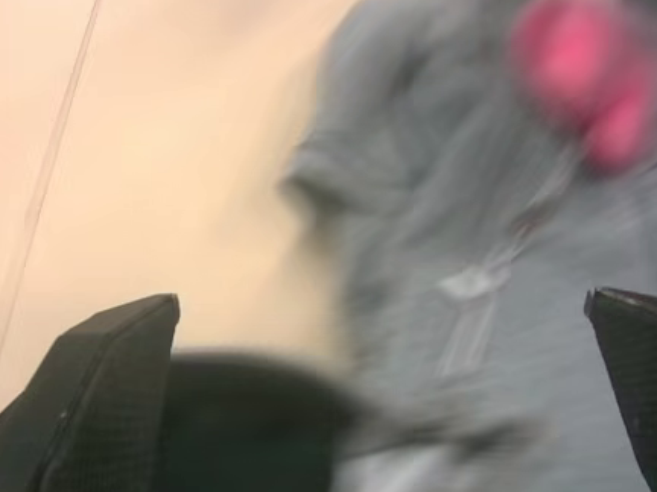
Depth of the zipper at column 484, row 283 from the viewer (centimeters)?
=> Somewhere near 23.7 centimetres.
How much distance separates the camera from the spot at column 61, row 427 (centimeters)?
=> The camera is 6.1 centimetres from the spot at column 61, row 427.
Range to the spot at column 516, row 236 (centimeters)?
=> It's 24.7 centimetres away.
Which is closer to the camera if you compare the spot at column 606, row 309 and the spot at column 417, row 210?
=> The spot at column 606, row 309, it seems.
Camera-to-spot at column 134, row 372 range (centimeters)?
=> Approximately 7.9 centimetres.
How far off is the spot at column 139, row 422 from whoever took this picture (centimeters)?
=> The depth is 7.9 centimetres.
